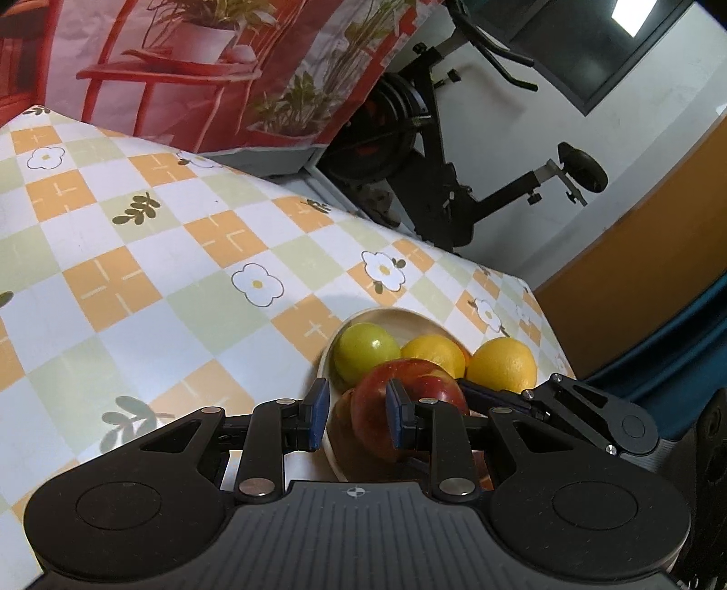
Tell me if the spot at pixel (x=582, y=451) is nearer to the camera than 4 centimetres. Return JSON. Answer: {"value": false}
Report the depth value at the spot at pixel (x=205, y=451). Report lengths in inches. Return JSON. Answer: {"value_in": 2.9}
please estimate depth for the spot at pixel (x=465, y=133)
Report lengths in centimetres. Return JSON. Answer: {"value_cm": 128.1}
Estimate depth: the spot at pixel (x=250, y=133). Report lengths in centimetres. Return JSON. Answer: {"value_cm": 84.6}
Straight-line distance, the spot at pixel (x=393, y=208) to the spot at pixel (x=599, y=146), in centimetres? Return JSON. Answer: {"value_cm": 97.8}
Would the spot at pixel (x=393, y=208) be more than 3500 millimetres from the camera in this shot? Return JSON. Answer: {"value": false}
